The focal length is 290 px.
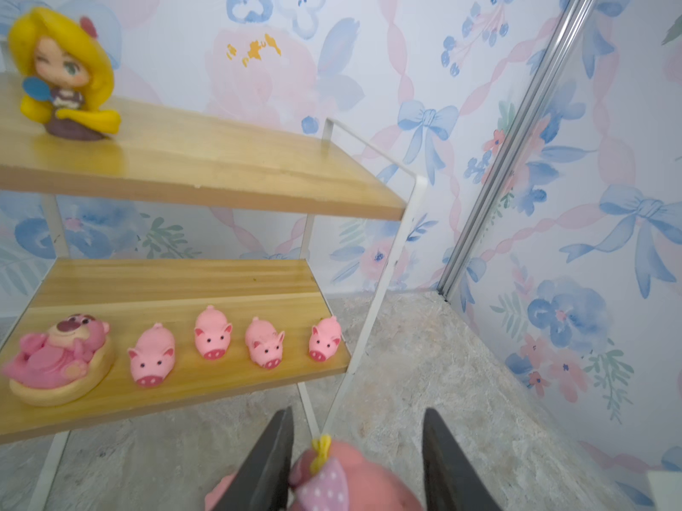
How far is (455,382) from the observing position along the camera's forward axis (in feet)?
1.780

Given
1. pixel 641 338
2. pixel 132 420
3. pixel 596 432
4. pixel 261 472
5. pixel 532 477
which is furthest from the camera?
pixel 596 432

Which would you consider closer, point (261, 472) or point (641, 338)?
point (261, 472)

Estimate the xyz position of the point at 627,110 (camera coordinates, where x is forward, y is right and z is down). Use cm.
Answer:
(48.6, 51.3, -24.3)

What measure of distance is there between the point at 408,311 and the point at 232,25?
23.59 inches

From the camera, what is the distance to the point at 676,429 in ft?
1.400

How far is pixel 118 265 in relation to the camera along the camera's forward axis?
349 mm

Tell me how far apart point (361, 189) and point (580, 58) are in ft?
2.112

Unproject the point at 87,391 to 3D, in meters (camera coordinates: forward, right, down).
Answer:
(0.228, -0.194, 0.098)

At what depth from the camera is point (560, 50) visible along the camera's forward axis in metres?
0.567

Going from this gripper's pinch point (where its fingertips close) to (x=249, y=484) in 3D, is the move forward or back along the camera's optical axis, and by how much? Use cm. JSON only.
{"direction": "back", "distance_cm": 3.0}

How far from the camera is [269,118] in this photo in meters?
0.469

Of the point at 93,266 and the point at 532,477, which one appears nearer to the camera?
the point at 93,266

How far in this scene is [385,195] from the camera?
9.57 inches

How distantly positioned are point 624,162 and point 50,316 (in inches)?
32.75

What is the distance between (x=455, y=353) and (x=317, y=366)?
1.388ft

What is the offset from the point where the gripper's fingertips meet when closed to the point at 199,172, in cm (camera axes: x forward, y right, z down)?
(8.8, -9.2, -10.0)

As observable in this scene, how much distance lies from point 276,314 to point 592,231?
606mm

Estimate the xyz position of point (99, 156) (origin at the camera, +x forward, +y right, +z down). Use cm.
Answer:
(16.3, -13.0, -5.0)

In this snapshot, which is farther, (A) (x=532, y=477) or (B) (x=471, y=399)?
(B) (x=471, y=399)

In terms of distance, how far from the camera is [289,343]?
0.317 metres

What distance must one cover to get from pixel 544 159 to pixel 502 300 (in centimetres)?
32.2

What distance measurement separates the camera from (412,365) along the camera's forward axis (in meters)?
0.552

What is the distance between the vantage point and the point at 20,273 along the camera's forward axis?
442 millimetres

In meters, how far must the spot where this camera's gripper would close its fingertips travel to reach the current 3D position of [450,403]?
0.490

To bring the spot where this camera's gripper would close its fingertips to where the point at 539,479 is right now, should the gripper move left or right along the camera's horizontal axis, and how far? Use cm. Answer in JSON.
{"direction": "right", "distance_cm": 30.4}

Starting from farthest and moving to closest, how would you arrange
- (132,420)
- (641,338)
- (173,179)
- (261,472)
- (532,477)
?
(641,338)
(532,477)
(132,420)
(173,179)
(261,472)
